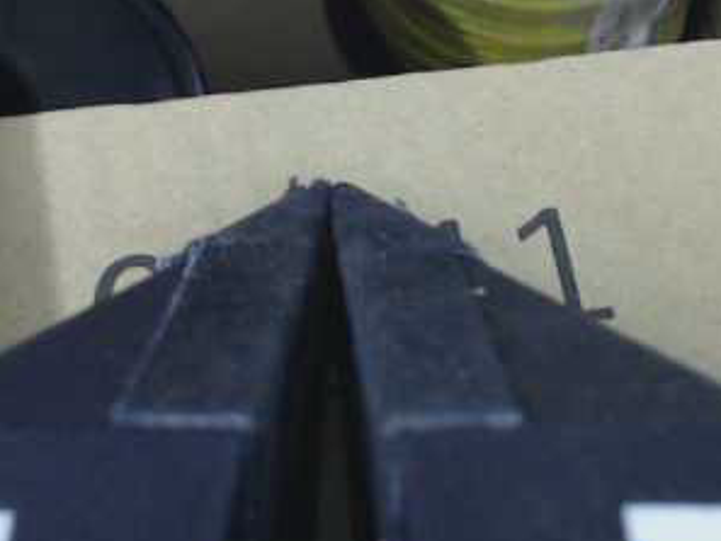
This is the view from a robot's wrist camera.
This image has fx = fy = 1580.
distance from camera to the spot at column 178, row 231, in centimeters? Format: JSON Answer: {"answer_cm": 17}
The spot at column 163, row 243: less than 10 cm from camera? Format: JSON Answer: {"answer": false}
Can you tell me which is farther away, the spot at column 69, row 292 or the spot at column 382, row 343? Format: JSON Answer: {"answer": "spot at column 69, row 292"}
How far apart are the spot at column 178, row 231 and the spot at column 666, row 525 in real space, point to point, in centimeters? Format: JSON Answer: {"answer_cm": 9}
The spot at column 185, row 379 — depth, in centimeters? Format: JSON Answer: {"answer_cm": 11}
Which one is more in the foreground, the spot at column 134, row 333 or the spot at column 666, row 525? Format: JSON Answer: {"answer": "spot at column 666, row 525"}
what's the real distance the spot at column 185, row 379 to the spot at column 134, row 333
Use centimeters. Format: JSON Answer: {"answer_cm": 1}
